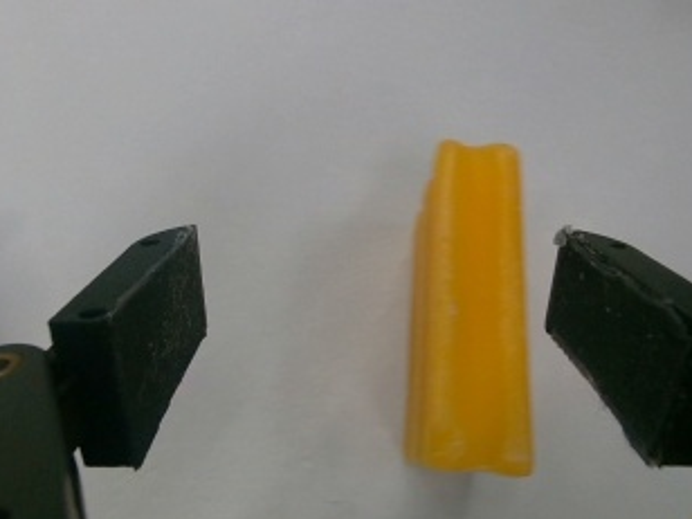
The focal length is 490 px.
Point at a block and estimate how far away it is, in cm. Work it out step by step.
Pixel: (470, 313)
Endpoints: (469, 147), (469, 470)
Apparent size = 470 − 147 = 323 px
Actual size ≈ 10.6 cm
Distance = focal length × actual size ÷ apparent size = 490 × 10.6 ÷ 323 = 16.1 cm
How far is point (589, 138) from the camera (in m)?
0.25
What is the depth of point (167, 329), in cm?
9.0
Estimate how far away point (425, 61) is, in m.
0.26
